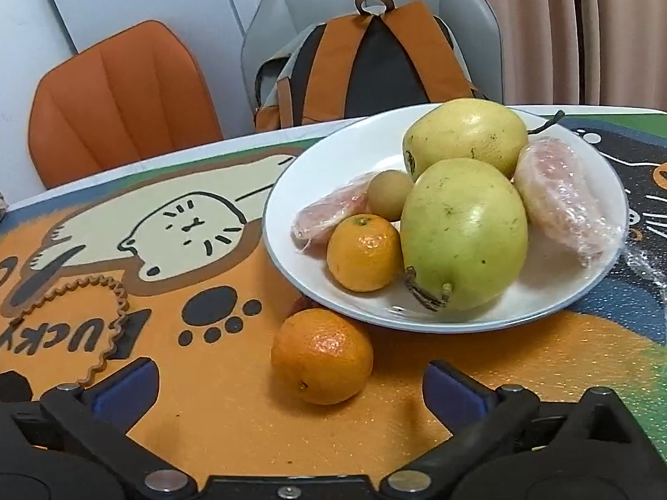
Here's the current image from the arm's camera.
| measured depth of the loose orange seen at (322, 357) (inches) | 6.2 |
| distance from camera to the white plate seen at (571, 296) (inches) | 5.2 |
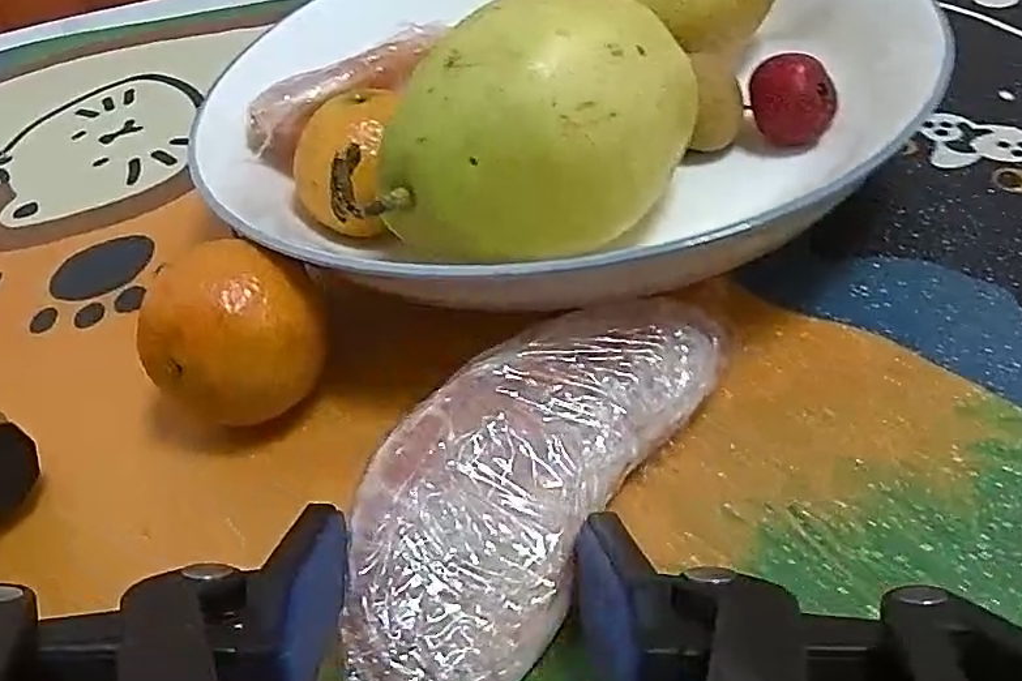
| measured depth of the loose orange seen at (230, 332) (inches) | 7.8 |
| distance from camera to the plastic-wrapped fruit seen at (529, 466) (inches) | 6.0 |
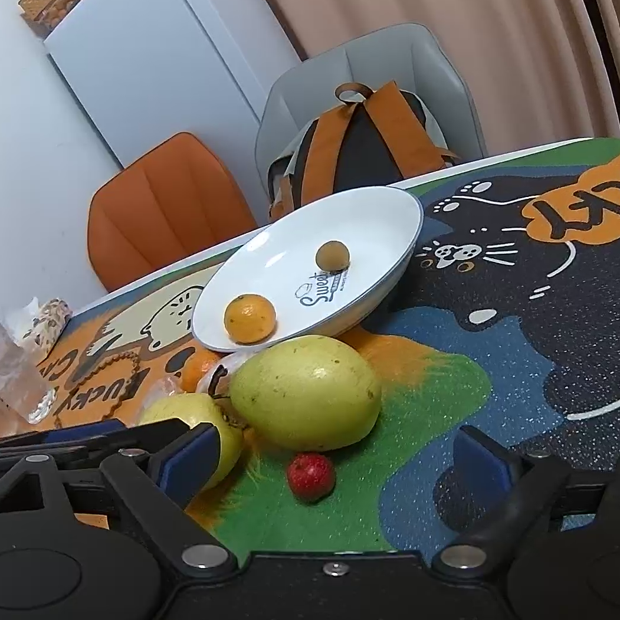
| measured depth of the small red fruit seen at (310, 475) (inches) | 8.2 |
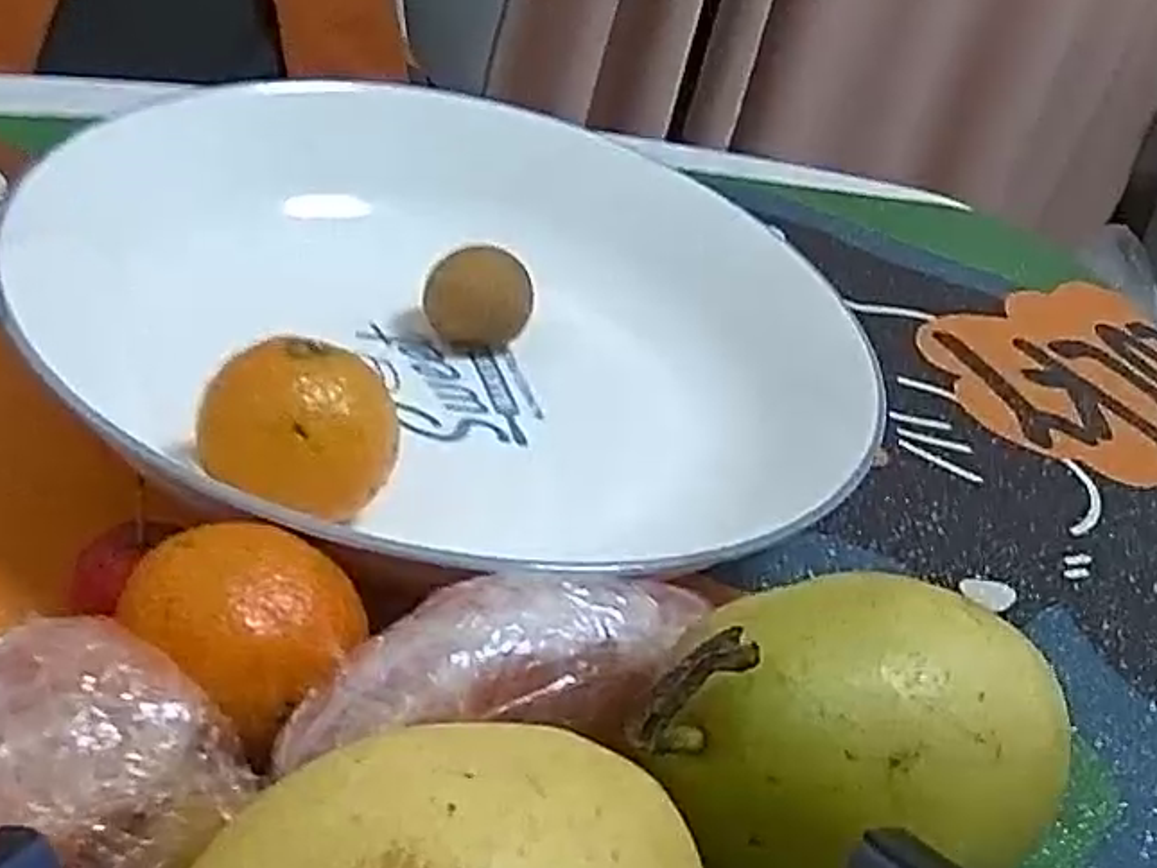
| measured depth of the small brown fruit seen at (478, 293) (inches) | 12.8 |
